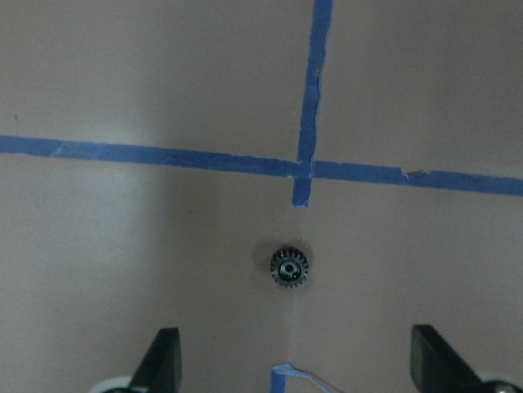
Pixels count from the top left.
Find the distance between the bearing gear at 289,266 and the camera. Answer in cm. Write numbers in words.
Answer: twenty-two centimetres
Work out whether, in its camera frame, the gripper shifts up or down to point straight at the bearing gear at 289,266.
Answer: up
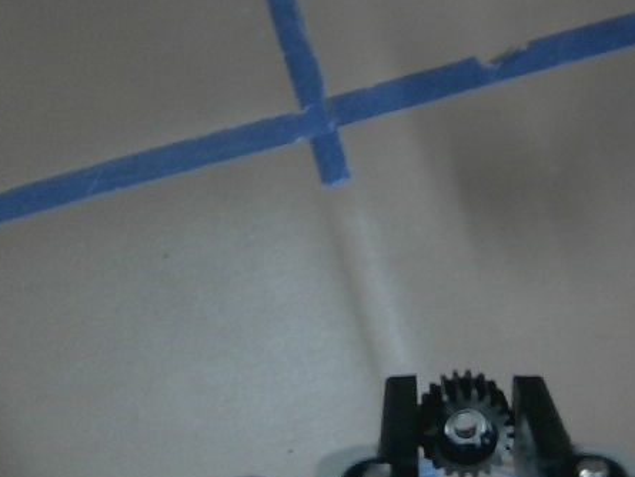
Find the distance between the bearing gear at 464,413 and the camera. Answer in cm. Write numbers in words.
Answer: fifteen centimetres
